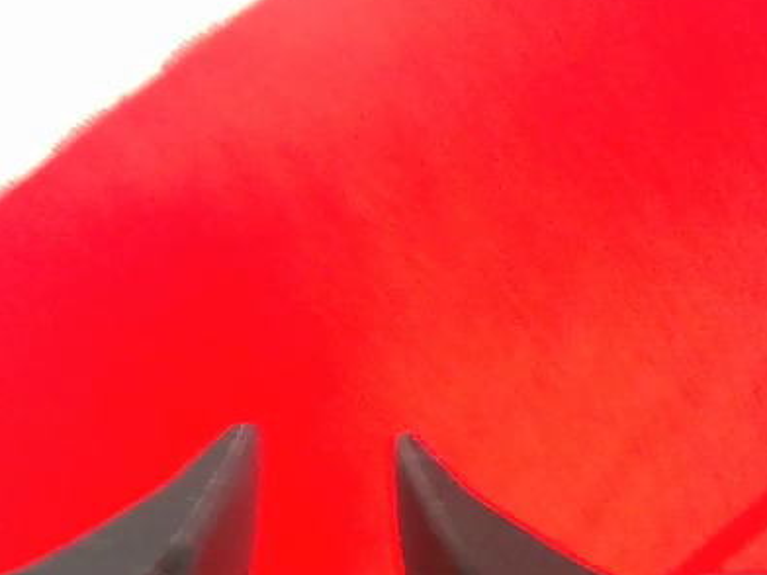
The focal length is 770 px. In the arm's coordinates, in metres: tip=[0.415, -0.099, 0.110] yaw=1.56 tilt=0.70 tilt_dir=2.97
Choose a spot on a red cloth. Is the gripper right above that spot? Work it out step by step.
Red cloth: at (570, 180)
Going straight down, the gripper lands at: (283, 355)
Gap right in the picture ≈ 0.089 m
Gap up in the picture ≈ 0.054 m
Picture right, in the arm's axes = (cos(yaw), sin(yaw)) = (cos(1.56), sin(1.56)) = (0.011, 1.000)
Picture up, in the arm's axes = (-sin(yaw), cos(yaw)) = (-1.000, 0.011)
Move = gap right × picture right + gap up × picture up = 0.089 × (0.011, 1.000) + 0.054 × (-1.000, 0.011) = (-0.053, 0.090) m
Goal = tip + move = (0.415, -0.099) + (-0.053, 0.090) = (0.362, -0.009) m
Distance to move = √((-0.053)² + 0.090²) = 0.104 m
Lined up (within 0.02 m)? 0.104 ≥ 0.02, so no
